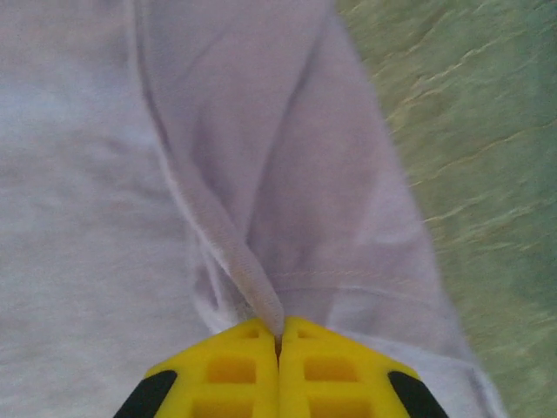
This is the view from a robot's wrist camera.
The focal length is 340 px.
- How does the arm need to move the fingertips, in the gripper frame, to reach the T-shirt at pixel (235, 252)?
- Left: 1.6cm, up: 1.0cm and forward: 2.5cm.
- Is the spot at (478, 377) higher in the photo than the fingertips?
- No.
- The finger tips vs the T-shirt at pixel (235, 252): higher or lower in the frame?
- Lower.
